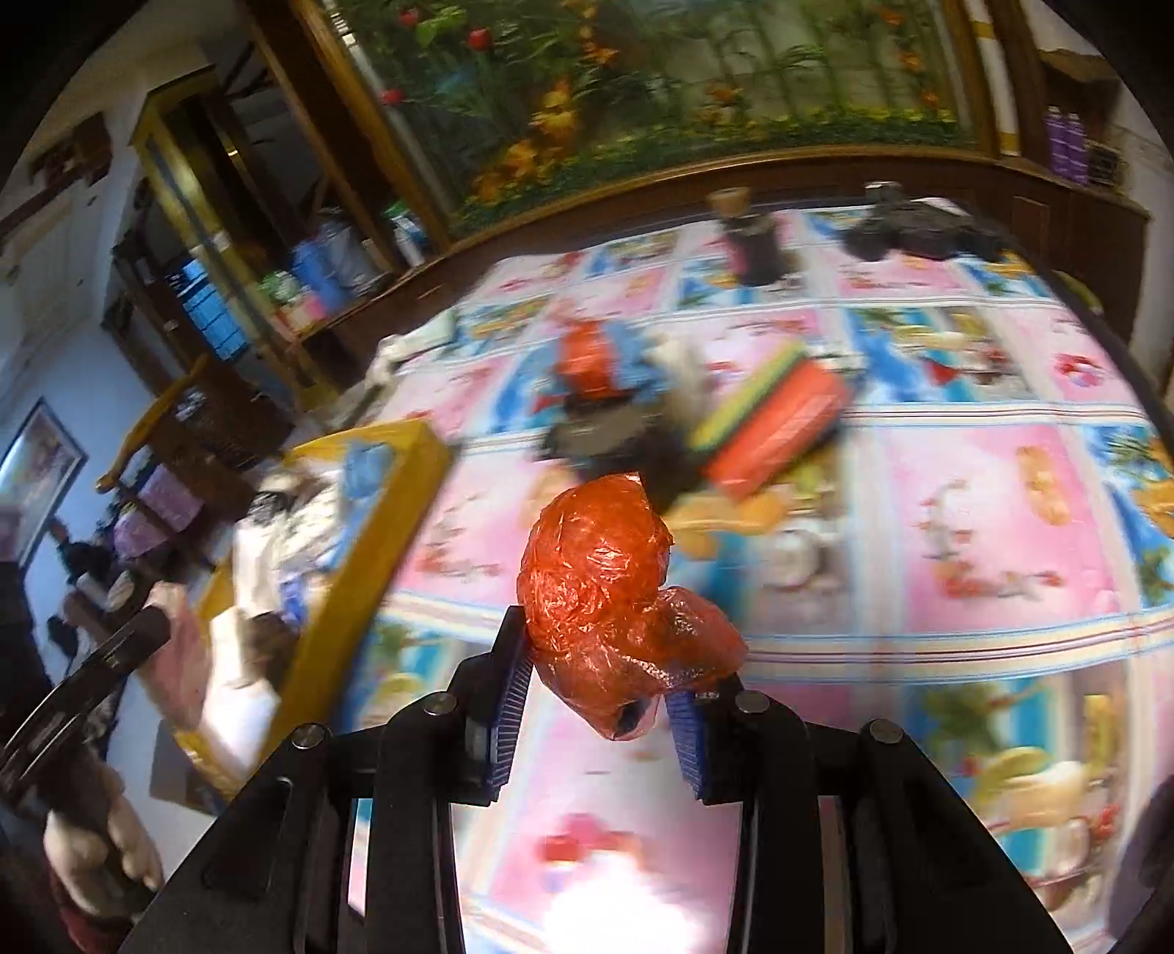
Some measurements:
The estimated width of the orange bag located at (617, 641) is 3.9 cm.
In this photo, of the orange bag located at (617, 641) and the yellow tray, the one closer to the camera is the orange bag.
